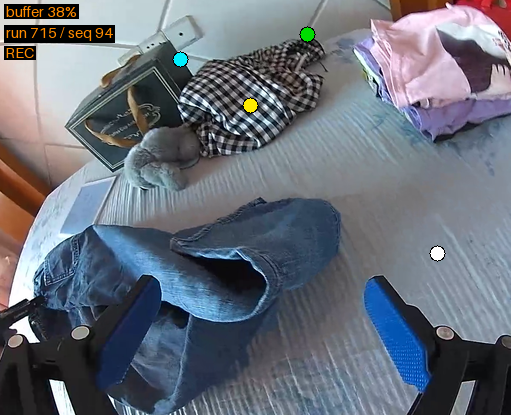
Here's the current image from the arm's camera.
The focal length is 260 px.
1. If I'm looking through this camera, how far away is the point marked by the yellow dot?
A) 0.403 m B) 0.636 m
A
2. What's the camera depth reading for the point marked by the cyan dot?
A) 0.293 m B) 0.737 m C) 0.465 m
C
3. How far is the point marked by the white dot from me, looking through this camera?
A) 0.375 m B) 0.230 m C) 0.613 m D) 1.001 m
B
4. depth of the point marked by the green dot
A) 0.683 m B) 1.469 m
A
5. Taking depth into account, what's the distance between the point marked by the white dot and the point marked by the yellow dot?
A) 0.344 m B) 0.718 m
A
